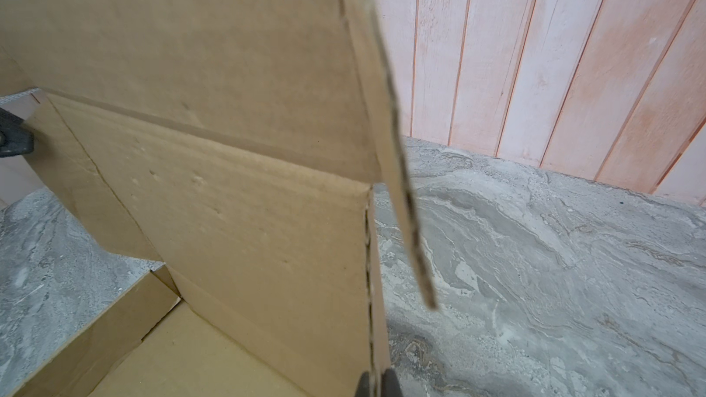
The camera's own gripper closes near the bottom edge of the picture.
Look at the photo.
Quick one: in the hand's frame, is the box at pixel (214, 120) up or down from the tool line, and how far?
72 mm up
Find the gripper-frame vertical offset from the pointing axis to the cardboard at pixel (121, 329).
126 mm down
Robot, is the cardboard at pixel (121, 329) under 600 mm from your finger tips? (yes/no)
yes
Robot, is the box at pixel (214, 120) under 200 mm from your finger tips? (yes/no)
yes
